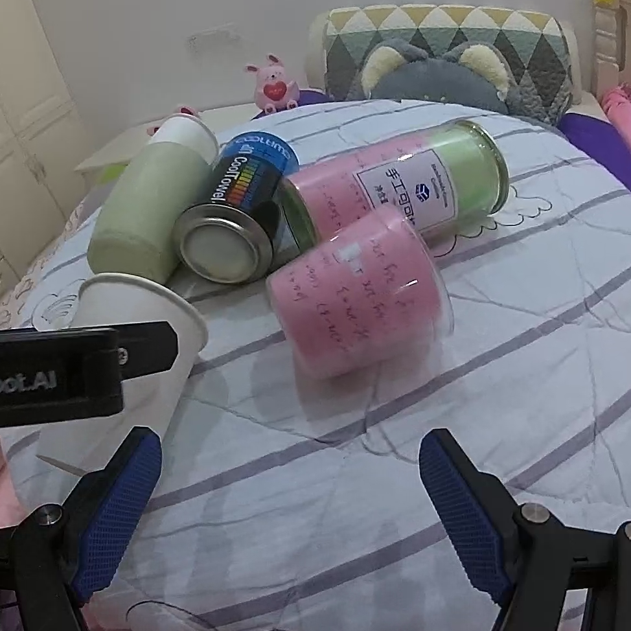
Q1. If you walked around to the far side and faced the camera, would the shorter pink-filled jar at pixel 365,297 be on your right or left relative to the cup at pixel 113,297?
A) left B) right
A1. A

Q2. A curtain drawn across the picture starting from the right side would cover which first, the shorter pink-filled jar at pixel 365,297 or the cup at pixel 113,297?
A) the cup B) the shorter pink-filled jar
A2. B

